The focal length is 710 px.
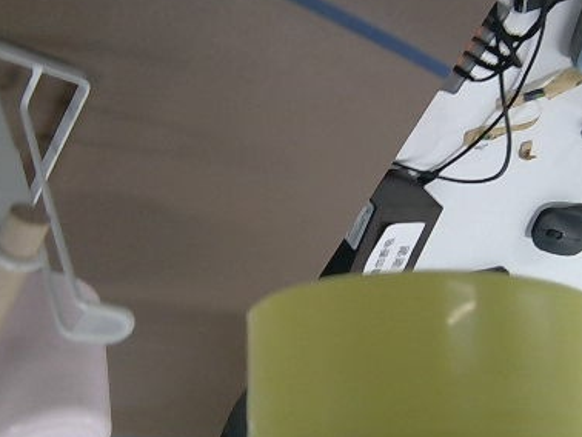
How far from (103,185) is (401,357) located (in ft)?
1.228

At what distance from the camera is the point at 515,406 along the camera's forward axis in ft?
0.342

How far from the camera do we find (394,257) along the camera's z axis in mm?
678

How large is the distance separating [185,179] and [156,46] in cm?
9.6

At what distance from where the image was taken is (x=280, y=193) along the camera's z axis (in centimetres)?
51.9

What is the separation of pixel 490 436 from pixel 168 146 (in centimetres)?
37.6

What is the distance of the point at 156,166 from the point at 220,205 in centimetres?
6.0

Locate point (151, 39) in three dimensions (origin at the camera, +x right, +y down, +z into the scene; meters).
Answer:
(-0.077, -0.100, 0.408)

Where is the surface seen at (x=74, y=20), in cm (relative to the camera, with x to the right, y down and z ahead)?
(-11.2, -10.3, 38.4)

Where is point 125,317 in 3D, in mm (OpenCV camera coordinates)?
(-68, 41, 303)

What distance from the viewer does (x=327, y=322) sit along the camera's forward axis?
113mm

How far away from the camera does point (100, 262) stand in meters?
0.489

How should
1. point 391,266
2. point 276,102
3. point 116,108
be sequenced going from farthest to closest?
point 391,266 → point 276,102 → point 116,108

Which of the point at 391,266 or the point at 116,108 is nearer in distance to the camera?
the point at 116,108

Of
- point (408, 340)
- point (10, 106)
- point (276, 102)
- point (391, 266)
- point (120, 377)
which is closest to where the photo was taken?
point (408, 340)

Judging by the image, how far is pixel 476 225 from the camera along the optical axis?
818 mm

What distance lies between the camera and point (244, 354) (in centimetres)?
61.2

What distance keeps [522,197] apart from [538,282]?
0.753m

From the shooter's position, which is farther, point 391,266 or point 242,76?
point 391,266

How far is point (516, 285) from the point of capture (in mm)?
109

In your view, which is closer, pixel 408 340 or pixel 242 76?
pixel 408 340

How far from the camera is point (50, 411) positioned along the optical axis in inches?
12.55

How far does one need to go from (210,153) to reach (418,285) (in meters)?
0.375
